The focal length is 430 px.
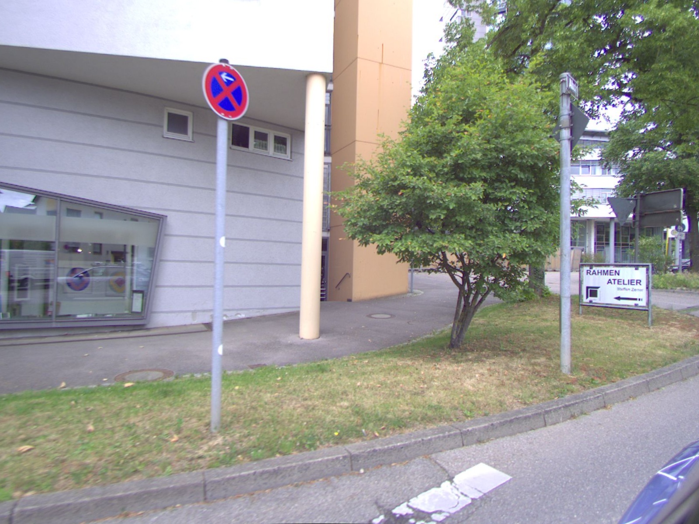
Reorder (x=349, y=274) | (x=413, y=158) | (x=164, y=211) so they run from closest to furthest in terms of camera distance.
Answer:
(x=413, y=158), (x=164, y=211), (x=349, y=274)

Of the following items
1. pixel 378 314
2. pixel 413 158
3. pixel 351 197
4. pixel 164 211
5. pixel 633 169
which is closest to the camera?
pixel 413 158

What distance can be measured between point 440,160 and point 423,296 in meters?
8.78

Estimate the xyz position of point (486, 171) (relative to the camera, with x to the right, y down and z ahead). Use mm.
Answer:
(1712, -1097, 5542)

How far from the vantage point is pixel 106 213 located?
9228 mm

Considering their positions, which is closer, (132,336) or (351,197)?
(351,197)

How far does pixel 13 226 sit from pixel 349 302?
340 inches

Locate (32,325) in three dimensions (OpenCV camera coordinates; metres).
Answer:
(-6.30, 1.23, 8.28)

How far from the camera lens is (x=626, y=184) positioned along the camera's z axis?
2061 cm

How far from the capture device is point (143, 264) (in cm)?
961

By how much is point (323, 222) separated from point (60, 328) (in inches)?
233

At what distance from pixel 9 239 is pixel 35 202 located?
918 millimetres

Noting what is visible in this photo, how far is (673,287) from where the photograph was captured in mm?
18321

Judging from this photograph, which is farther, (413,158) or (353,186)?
(353,186)

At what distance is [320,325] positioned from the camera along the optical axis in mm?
9518

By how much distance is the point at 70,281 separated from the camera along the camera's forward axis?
11.1 meters

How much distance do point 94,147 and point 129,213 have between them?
4.99ft

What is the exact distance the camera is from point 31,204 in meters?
8.54

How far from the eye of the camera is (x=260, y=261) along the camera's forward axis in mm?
11340

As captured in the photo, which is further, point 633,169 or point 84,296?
point 633,169

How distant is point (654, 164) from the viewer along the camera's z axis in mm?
18984

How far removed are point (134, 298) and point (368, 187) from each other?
629cm

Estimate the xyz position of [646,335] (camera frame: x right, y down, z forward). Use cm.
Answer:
(485, 116, 744)
